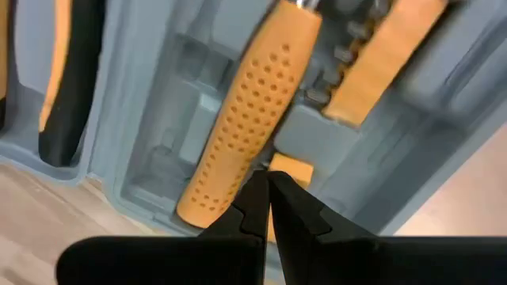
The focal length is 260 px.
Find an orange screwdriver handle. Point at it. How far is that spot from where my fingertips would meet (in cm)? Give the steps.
Where the fingertips would meet: pixel (278, 186), depth ≈ 10.9 cm
Orange screwdriver handle: pixel (279, 52), depth ≈ 9.0 cm
Ahead = object depth - fingertip depth = 9.0 - 10.9 = -1.9 cm
Right of the fingertips ≈ -0.1 cm
Down from the fingertips ≈ -5.0 cm
Total distance = √(ahead² + right² + down²) = √((-1.9)² + (-0.1)² + (-5.0)²) = 5.3 cm
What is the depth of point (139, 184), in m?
0.13
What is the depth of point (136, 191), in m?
0.13
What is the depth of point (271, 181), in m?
0.10
